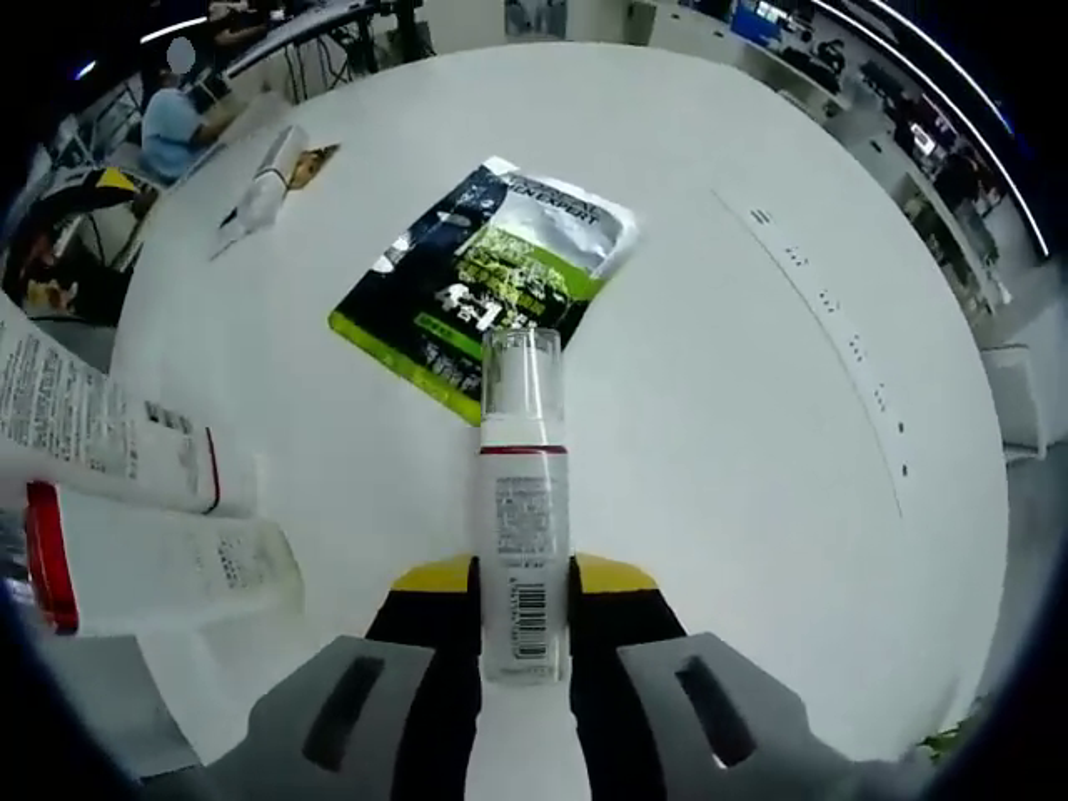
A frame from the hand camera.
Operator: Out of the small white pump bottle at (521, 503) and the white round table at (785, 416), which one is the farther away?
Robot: It would be the white round table.
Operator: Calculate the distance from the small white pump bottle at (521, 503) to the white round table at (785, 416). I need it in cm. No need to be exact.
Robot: That's roughly 15 centimeters.
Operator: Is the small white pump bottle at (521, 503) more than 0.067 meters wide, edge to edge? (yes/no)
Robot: no
